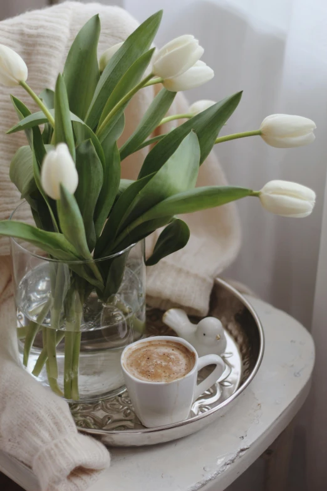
estimated depth of the clear glass vase at x=76, y=317 = 808 mm
more distant: the ceramic bird figurine or the white ceramic cup = the ceramic bird figurine
measured depth of pixel x=267, y=76 = 1124 mm
deeper of the green leaf at x=109, y=175 and pixel x=47, y=49 = pixel x=47, y=49
dist the green leaf at x=109, y=175 to the white ceramic cup at x=172, y=392 = 215 mm
